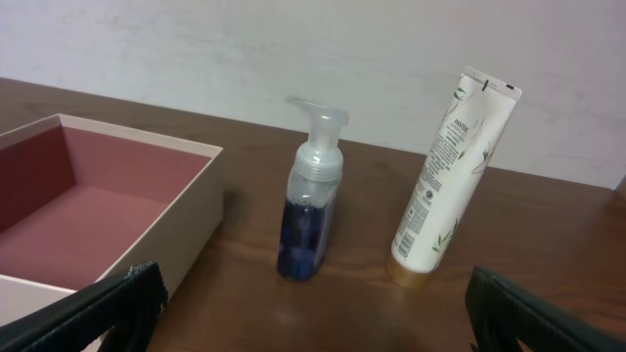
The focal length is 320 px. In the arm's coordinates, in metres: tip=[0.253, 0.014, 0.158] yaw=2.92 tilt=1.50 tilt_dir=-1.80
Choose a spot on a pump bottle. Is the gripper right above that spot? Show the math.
Pump bottle: at (311, 215)
Spot straight below the gripper: below the image
Offset right in the image ≈ 0.008 m
Offset up in the image ≈ 0.155 m
Image right, in the arm's axes = (cos(yaw), sin(yaw)) = (cos(2.92), sin(2.92)) = (-0.976, 0.220)
Image up, in the arm's axes = (-sin(yaw), cos(yaw)) = (-0.220, -0.976)
Move = offset right * image right + offset up * image up = 0.008 * (-0.976, 0.220) + 0.155 * (-0.220, -0.976) = (-0.042, -0.150) m
Goal = tip + move = (0.253, 0.014) + (-0.042, -0.150) = (0.211, -0.136) m
Length of the move = sqrt((-0.042)^2 + (-0.150)^2) = 0.156 m
Lined up (within 0.02 m)? 0.156 >= 0.02, so no
